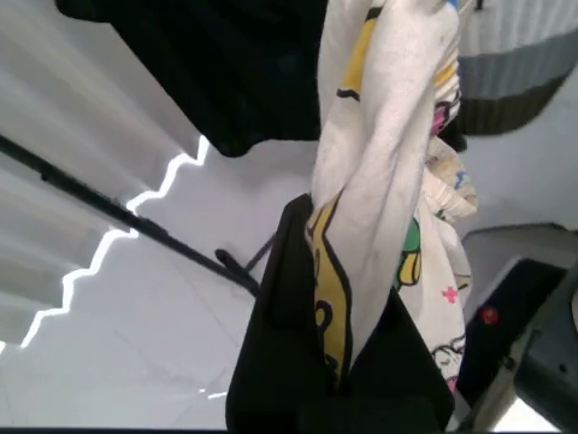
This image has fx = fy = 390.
Along the camera's viewing axis, the spot at (536, 198) is 101 cm out.
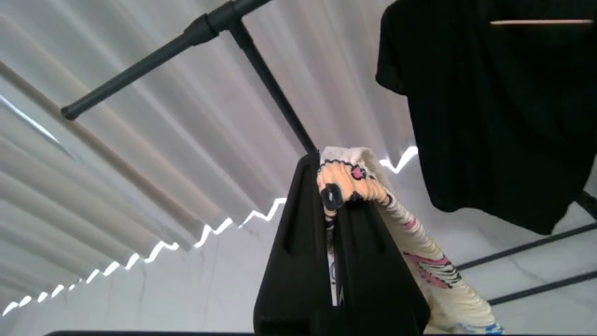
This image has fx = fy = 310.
Along the camera's viewing axis, the spot at (173, 106) is 122 cm out.
